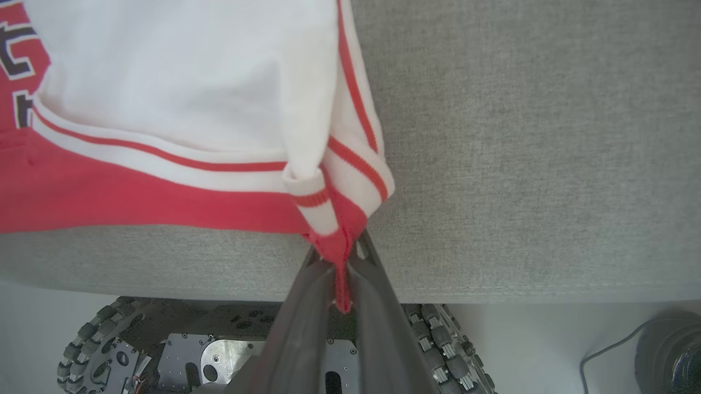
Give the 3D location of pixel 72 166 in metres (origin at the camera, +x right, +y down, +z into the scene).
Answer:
(-0.140, -0.026, 0.130)

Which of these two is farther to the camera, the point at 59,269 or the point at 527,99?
the point at 59,269

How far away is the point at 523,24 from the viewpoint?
95mm

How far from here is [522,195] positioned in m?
0.11

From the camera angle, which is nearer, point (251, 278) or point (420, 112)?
point (420, 112)

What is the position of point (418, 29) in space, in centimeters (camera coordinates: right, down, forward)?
(2.5, -7.0, 9.9)

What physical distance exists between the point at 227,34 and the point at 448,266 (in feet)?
0.46

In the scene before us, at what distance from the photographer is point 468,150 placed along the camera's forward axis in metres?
0.11

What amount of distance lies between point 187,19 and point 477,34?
0.12 metres

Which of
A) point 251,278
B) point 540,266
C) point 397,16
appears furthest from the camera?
point 251,278

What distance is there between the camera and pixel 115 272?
156mm

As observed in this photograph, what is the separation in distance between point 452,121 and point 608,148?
61mm

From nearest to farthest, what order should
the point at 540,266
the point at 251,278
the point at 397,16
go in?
the point at 397,16 → the point at 540,266 → the point at 251,278

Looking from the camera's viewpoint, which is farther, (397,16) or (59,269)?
(59,269)

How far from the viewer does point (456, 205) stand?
114 millimetres

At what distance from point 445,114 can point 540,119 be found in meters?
0.04

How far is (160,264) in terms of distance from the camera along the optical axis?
0.15 metres

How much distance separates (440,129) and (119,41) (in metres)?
0.14

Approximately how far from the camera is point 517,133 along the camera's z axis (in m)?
0.10

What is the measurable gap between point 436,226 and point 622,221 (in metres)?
0.08

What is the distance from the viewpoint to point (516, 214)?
0.11 m

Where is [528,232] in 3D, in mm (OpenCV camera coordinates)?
(77, 6, 115)

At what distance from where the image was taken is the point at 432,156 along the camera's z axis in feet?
0.36
